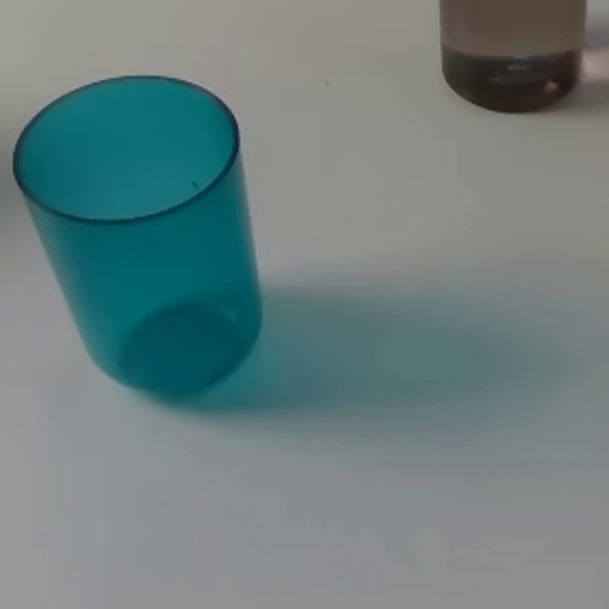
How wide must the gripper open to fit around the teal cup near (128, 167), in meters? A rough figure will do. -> approximately 0.06 m
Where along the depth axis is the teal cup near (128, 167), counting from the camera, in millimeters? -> approximately 454 mm
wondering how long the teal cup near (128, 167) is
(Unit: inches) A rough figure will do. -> approximately 4 in
